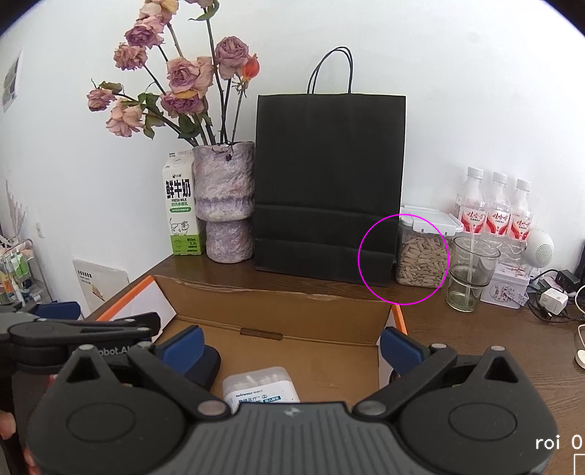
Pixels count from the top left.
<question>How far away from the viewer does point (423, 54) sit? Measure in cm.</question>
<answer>36.5</answer>
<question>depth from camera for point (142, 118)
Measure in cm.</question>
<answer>40.0</answer>
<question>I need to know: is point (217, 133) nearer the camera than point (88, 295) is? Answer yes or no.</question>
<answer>yes</answer>
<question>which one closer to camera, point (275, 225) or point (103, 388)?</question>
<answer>point (103, 388)</answer>
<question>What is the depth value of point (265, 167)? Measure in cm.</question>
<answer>45.1</answer>
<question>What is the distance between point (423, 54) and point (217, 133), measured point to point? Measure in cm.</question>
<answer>43.7</answer>
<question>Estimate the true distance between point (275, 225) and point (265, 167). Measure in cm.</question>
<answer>10.5</answer>
